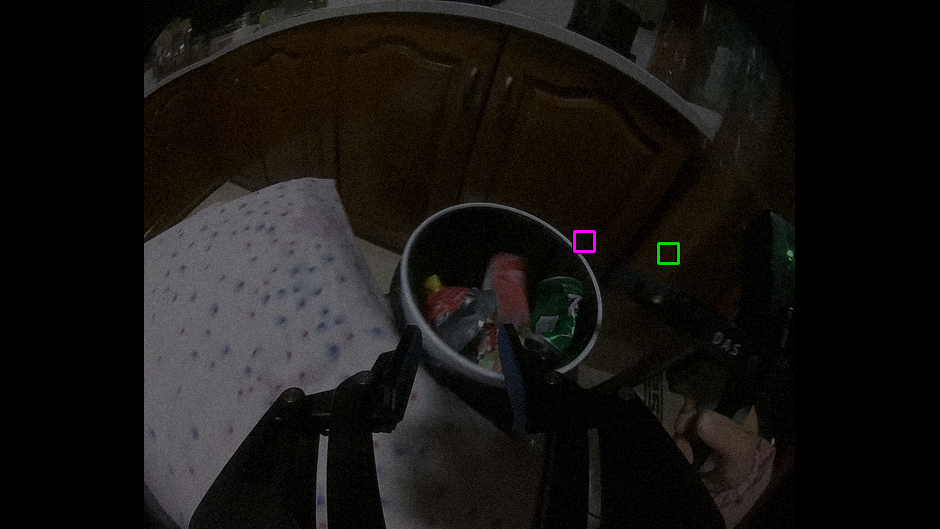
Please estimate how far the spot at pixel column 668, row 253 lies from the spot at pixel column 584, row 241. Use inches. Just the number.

9.4

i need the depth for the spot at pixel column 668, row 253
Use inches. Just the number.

19.1

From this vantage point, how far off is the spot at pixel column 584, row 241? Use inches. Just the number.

23.9

